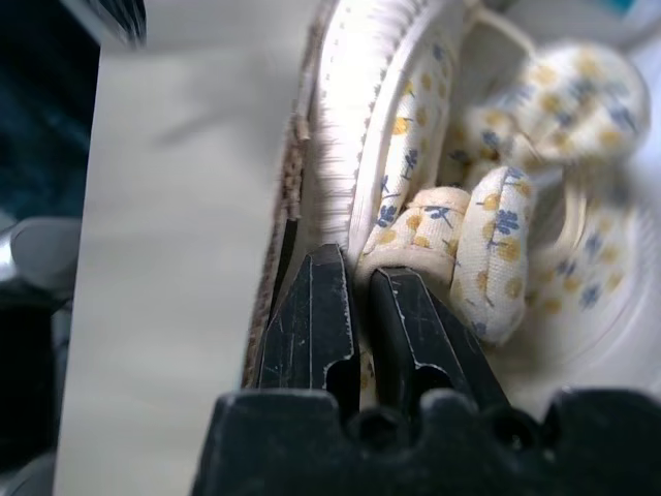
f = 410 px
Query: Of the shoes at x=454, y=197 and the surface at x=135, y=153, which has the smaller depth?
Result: the shoes at x=454, y=197
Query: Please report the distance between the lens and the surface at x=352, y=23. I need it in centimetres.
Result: 11.2 centimetres
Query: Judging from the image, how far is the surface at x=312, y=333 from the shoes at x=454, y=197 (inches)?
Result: 2.3 inches
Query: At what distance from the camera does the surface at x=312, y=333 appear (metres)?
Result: 0.066 metres
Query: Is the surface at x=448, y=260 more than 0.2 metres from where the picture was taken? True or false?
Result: false
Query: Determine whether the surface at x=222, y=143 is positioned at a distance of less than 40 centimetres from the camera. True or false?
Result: true
